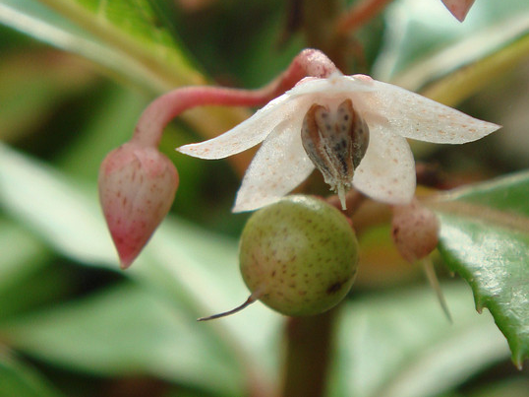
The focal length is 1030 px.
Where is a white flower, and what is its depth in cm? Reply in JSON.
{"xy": [352, 156], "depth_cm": 4.8}
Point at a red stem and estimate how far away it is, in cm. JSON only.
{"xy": [226, 97], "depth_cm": 4.9}
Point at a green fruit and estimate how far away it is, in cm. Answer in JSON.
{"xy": [298, 255], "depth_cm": 4.6}
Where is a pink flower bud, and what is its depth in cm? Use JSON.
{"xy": [135, 196], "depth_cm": 4.6}
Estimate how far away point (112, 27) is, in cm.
6.2
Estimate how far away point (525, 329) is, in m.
0.046
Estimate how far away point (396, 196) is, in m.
0.050
